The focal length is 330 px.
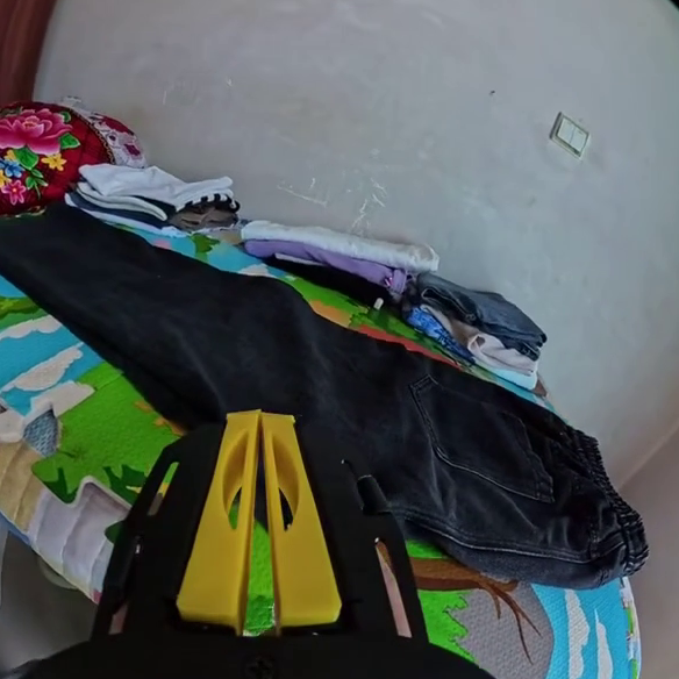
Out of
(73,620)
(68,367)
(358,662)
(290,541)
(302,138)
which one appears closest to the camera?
(358,662)

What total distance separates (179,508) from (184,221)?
29.74 inches

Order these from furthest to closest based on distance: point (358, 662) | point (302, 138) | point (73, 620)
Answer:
point (302, 138)
point (73, 620)
point (358, 662)

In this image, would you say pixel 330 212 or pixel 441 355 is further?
pixel 330 212

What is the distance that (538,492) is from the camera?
312 mm

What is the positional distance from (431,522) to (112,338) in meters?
0.337

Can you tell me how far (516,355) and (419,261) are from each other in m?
0.288

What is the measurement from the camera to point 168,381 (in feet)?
0.833

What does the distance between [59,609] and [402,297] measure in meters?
0.998

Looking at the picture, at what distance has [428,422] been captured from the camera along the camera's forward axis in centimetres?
33.9

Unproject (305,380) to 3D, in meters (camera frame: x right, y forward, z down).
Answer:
(-0.032, 0.309, 0.039)

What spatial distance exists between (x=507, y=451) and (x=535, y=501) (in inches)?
2.81

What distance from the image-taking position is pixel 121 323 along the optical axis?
0.295m

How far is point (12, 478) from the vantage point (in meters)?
0.150

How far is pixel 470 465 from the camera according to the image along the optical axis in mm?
311

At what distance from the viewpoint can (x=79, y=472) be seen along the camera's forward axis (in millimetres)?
158

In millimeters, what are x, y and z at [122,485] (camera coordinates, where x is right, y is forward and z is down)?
(-140, 166, 91)

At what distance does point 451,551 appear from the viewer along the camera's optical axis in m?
0.222

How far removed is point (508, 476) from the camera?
319mm

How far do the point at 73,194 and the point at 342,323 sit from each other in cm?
76.3

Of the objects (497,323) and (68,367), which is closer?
(68,367)

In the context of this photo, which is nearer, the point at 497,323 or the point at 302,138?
the point at 497,323

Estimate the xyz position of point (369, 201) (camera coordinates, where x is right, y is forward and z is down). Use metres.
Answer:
(0.098, 0.952, -0.404)
